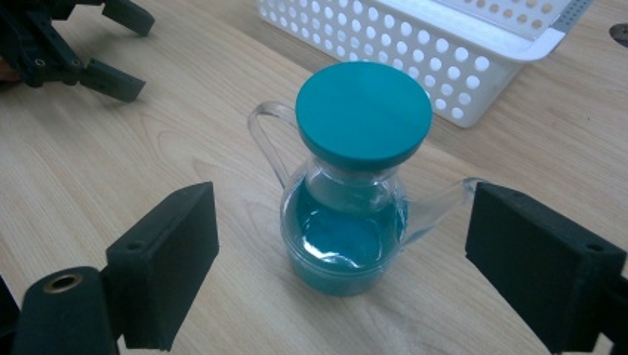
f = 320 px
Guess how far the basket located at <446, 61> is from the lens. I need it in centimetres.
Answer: 21.5cm
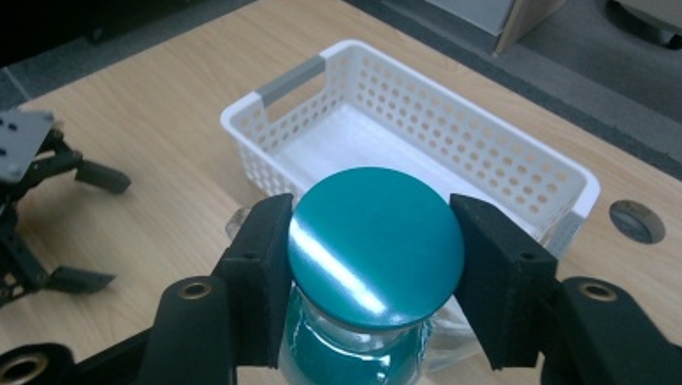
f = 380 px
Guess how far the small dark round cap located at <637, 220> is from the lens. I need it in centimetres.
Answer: 37.9cm
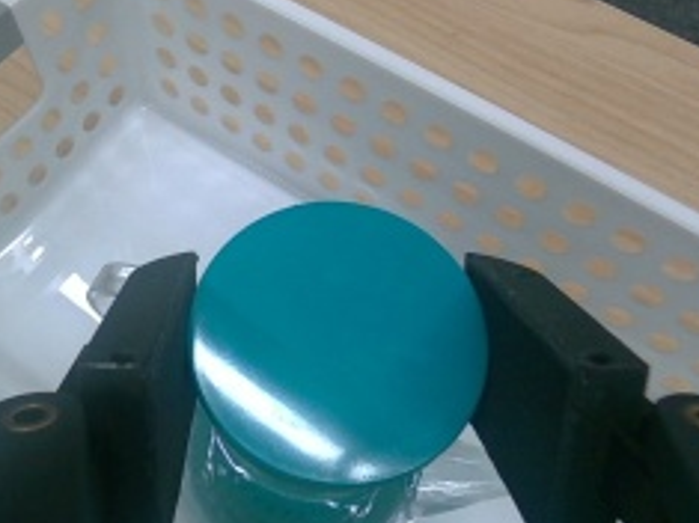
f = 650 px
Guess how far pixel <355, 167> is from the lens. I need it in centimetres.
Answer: 21.0cm
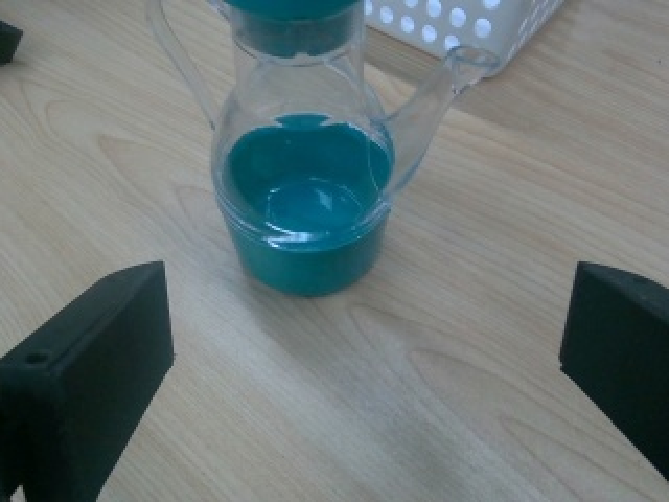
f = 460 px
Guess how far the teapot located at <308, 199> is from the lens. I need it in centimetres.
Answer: 14.2cm
